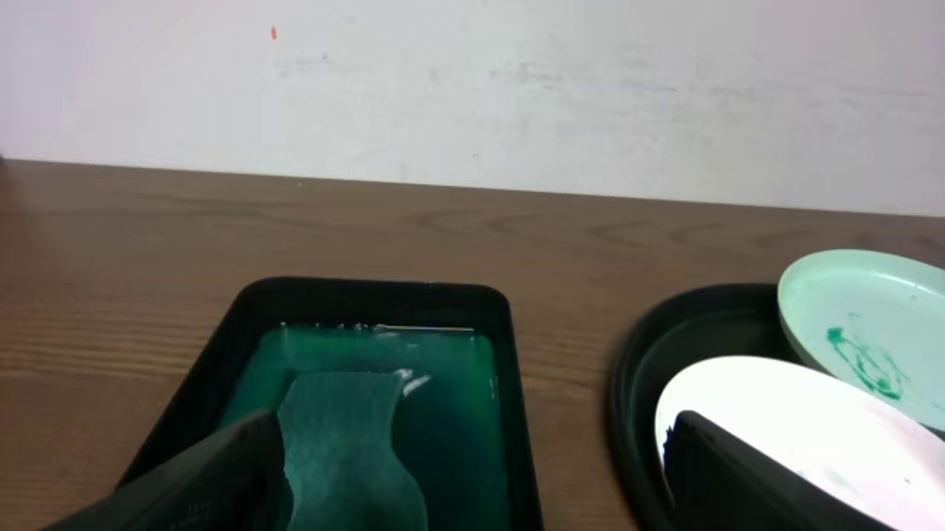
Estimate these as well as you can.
(1) Tell me how to nudge the arm so it's aiming right at the green sponge.
Solution: left 5.6 centimetres and down 12.5 centimetres
(2) Tell me how to nudge the arm so it's aiming right at the white plate located at (x=845, y=440).
Solution: right 23.3 centimetres and down 15.8 centimetres
(3) For alignment with the tray located at (x=716, y=322), would you move the gripper left or right?
Solution: right
(4) Along the approach axis only, how far from the fingertips to the white plate located at (x=845, y=440)?
Solution: 15.0 centimetres
